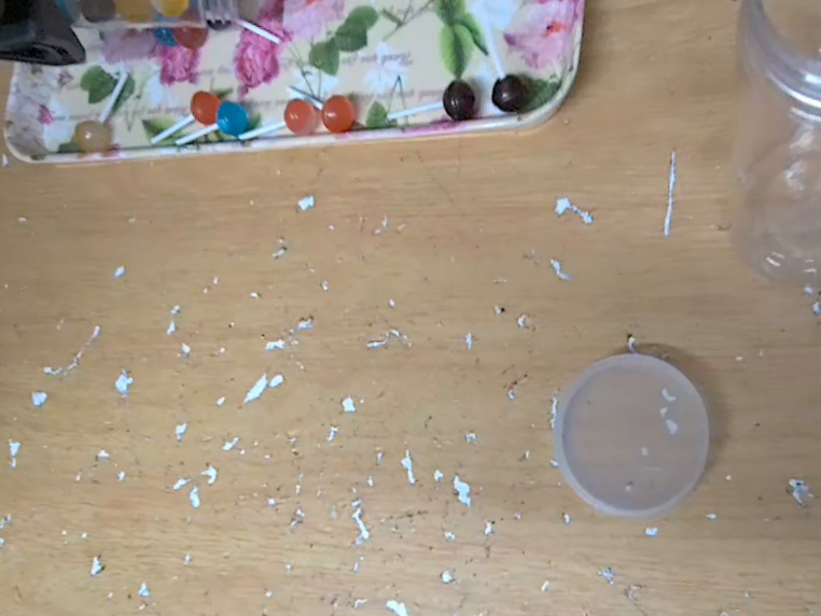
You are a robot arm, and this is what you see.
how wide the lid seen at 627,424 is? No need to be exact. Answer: About 5 centimetres
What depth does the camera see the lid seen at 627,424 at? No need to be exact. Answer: About 26 centimetres
